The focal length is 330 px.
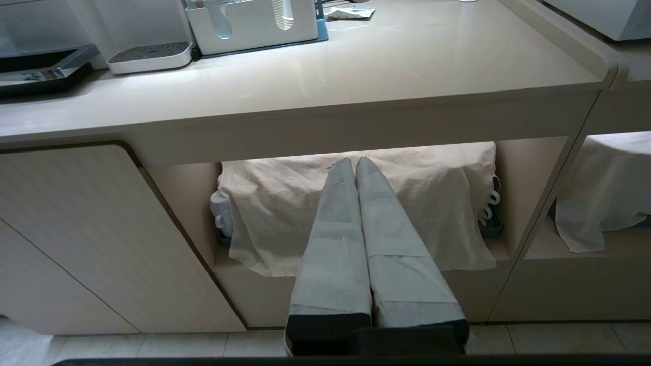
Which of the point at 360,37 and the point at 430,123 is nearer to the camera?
the point at 430,123

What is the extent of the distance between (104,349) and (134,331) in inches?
5.37

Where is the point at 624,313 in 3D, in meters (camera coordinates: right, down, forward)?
(0.951, 0.400, 1.051)

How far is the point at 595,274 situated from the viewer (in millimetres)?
902

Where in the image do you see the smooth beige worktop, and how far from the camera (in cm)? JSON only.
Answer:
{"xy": [407, 56], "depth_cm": 65.9}

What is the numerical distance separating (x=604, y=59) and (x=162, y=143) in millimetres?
754

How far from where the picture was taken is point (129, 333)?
128.7 centimetres

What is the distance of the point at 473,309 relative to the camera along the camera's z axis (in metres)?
1.06

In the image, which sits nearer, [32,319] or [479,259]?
[479,259]

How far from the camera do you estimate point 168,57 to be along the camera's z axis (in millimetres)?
748

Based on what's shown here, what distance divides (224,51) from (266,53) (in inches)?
4.10

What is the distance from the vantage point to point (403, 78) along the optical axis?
23.43 inches

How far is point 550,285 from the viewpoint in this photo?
3.103 feet

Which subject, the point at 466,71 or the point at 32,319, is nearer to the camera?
the point at 466,71

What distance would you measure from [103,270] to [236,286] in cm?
38.2

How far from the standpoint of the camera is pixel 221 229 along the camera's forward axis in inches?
37.98

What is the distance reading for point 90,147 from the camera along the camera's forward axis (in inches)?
24.75

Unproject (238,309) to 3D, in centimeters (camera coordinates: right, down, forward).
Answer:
(-28.9, 40.6, 110.6)
